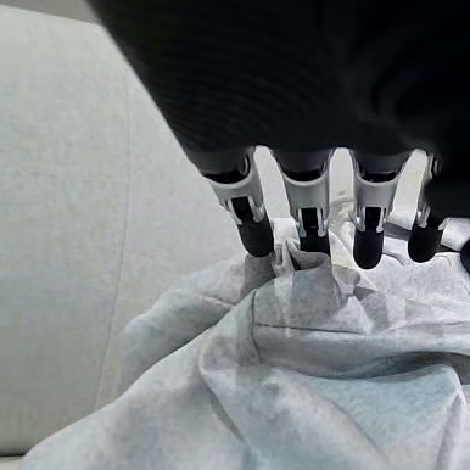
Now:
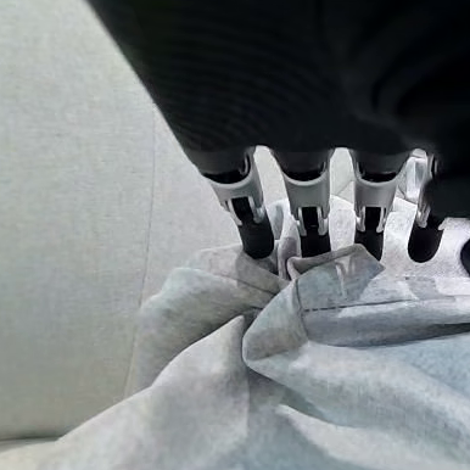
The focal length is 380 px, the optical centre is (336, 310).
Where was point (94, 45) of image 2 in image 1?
[72, 91]
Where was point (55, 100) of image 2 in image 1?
[32, 142]
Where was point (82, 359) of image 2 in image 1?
[50, 383]
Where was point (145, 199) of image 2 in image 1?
[118, 232]
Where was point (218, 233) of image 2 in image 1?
[189, 263]
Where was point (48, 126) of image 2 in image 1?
[24, 165]
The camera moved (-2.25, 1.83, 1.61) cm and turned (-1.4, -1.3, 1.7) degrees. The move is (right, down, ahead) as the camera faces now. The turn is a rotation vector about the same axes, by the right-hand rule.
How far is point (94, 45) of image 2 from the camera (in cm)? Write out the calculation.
In image 1: (72, 91)
Lens distortion: small
With the camera's turn undone = (72, 91) rotated by (1.4, 1.3, -1.7) degrees = (75, 90)
Disparity in y = 90 - 45 = 45 px
Pixels from centre = 90 - 310 = -220 px
Depth = (focal length × move down - pixels from centre × move ahead) / disparity = (380 × 1.83 - (-220) × 1.61) / 45 = (695.4 - (-354.2)) / 45 = 1049.6 / 45 = 23.3 cm
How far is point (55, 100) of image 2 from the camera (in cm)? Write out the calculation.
In image 1: (32, 142)
Lens distortion: small
With the camera's turn undone = (32, 142) rotated by (1.4, 1.3, -1.7) degrees = (38, 143)
Disparity in y = 143 - 100 = 43 px
Pixels from centre = 143 - 310 = -167 px
Depth = (focal length × move down - pixels from centre × move ahead) / disparity = (380 × 1.83 - (-167) × 1.61) / 43 = (695.4 - (-268.87)) / 43 = 964.27 / 43 = 22.4 cm
